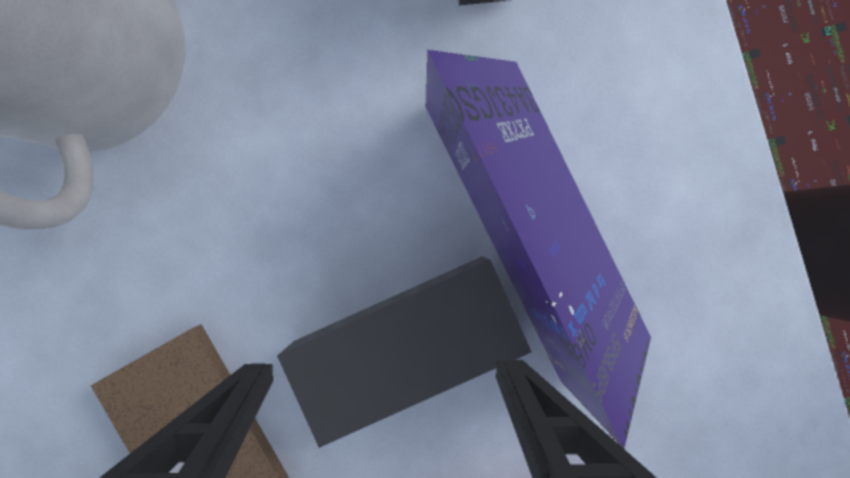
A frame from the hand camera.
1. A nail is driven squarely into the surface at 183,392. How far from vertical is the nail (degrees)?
0
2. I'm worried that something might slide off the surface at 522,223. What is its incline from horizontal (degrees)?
59
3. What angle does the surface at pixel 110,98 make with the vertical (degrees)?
0
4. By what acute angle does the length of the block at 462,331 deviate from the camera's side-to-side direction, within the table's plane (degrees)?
24
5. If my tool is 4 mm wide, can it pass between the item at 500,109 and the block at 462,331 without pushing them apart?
yes
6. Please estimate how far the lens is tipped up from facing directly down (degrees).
1
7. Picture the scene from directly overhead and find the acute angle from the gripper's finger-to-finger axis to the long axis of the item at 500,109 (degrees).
64
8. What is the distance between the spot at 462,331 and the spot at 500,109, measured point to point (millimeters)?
85
